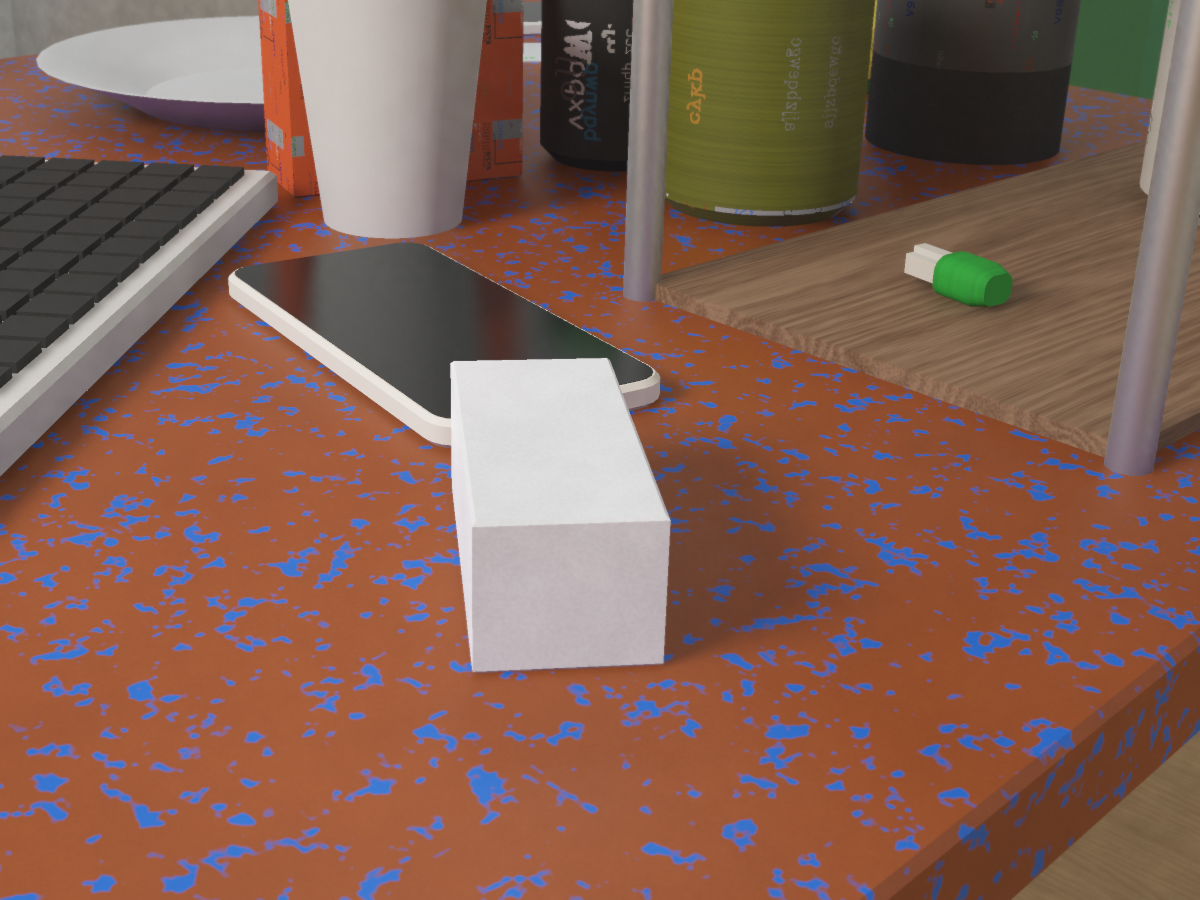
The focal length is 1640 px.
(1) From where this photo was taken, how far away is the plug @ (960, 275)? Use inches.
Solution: Close to 20.2 in.
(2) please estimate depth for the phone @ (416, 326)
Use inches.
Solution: Somewhere near 18.9 in.
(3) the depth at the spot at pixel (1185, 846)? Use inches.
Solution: The spot at pixel (1185, 846) sits about 60.5 in away.
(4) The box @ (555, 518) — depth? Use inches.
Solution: Its depth is about 12.2 in.
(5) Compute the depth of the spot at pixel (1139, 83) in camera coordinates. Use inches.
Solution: It's roughly 108.6 in from the lens.
